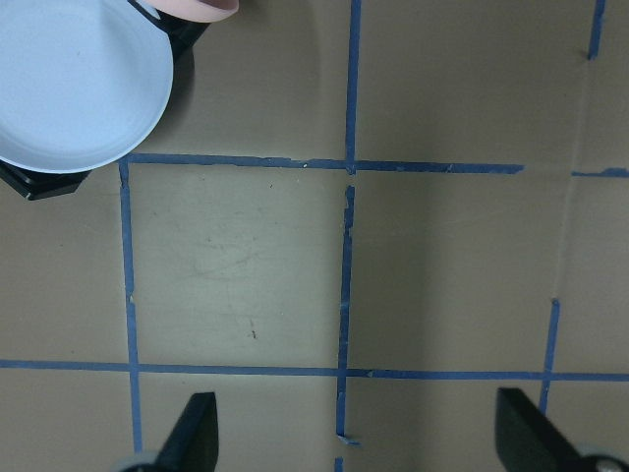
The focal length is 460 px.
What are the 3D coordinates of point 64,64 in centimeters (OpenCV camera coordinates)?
(-24.0, -16.4, 43.1)

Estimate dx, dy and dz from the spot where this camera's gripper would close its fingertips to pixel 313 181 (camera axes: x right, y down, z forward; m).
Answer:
(-0.017, -0.116, 0.313)

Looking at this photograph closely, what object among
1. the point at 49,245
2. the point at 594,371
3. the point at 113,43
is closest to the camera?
the point at 113,43

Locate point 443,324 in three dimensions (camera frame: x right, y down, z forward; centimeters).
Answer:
(14.2, 9.6, 51.0)

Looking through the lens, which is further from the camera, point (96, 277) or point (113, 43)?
point (96, 277)

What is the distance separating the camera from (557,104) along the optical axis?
464 mm

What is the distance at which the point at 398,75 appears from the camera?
0.454 m

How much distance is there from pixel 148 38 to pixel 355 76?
19.7cm

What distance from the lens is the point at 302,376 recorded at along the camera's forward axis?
0.518 metres

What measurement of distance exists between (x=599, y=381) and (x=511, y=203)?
244 millimetres

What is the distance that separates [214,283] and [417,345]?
0.774ft

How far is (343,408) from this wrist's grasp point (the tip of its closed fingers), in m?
0.394

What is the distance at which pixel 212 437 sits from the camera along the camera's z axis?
0.465ft

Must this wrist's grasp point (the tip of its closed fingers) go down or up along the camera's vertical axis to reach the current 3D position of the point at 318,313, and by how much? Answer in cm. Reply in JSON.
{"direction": "down", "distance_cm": 2.6}

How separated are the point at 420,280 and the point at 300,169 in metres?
0.178

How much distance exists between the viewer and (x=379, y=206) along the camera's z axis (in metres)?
0.481

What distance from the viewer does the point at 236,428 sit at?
0.528 m

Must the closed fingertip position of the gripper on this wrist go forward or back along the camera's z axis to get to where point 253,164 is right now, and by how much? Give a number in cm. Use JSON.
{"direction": "forward", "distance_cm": 30.6}

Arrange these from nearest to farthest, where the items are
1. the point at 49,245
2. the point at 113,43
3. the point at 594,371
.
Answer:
the point at 113,43 → the point at 49,245 → the point at 594,371

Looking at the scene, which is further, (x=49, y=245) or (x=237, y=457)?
(x=237, y=457)

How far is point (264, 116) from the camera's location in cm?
45.7

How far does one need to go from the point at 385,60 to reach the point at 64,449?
0.560 m

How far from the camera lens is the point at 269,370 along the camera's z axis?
20.28 inches

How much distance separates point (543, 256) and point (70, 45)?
1.724 ft

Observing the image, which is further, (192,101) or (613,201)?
(613,201)

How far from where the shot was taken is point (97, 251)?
0.479 metres

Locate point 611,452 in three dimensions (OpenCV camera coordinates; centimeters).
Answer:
(35.8, 26.2, 55.1)
